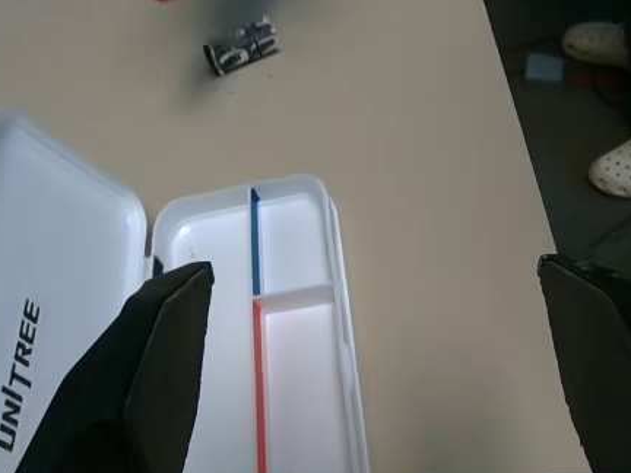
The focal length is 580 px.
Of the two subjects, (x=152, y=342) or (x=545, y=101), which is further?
(x=545, y=101)

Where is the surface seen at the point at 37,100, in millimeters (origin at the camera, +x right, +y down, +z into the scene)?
(-175, -86, 369)

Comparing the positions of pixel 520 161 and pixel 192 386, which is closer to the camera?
pixel 192 386

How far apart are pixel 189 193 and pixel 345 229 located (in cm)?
8.8

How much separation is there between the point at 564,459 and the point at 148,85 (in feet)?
0.986

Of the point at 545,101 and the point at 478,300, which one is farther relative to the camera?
the point at 545,101

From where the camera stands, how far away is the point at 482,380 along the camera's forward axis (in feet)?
0.728

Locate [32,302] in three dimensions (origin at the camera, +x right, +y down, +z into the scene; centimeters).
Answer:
(-10.6, 2.5, 21.7)

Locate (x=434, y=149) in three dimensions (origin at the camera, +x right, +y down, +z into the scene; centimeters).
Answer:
(5.9, -4.4, 28.8)

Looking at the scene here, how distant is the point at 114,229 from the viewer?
26.7 centimetres

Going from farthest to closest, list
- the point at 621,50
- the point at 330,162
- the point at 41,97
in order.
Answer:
the point at 621,50
the point at 41,97
the point at 330,162

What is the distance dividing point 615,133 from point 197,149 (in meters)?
1.062

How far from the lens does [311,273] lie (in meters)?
0.261

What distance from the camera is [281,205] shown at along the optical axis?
0.285 metres

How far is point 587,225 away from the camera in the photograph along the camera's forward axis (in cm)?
104.6

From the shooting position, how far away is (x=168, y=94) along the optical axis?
0.350m

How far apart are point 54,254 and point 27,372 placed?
5.0 cm

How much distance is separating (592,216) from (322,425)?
0.982 meters

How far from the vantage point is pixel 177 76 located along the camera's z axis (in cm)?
35.7

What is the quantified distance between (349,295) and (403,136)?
0.307 ft

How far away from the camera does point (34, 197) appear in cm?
23.3

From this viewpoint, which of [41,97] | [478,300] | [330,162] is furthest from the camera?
[41,97]

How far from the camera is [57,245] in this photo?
0.236m
